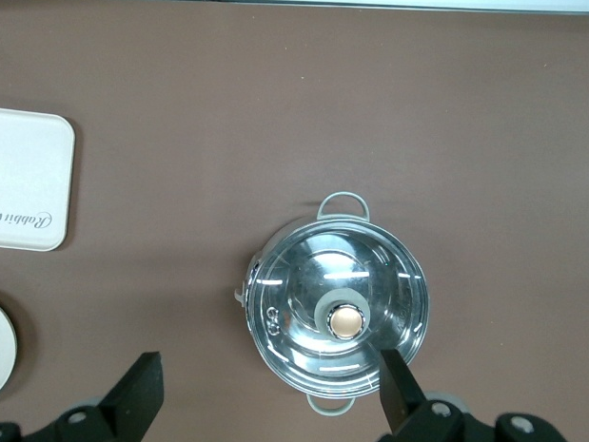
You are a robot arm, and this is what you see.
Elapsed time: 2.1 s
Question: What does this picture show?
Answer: It shows a lidded metal pot on a brown surface, with dark gripper fingers in front and two white objects partly visible at the left.

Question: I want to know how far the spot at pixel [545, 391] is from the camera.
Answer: Maybe 63.3 centimeters.

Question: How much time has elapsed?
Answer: The elapsed time is 2.1 s.

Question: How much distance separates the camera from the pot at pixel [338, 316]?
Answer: Depth: 43.7 centimeters.

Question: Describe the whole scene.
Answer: A metal pot with a clear lid and a round knob sits on a plain brown surface, seen from above. Two dark gripper fingers reach in from the bottom of the view. On the left edge are a white rounded rectangular object with dark lettering and part of a white round object.

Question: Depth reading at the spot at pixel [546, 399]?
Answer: About 63.4 centimeters from the camera.

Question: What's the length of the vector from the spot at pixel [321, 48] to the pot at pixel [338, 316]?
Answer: 43.4 centimeters

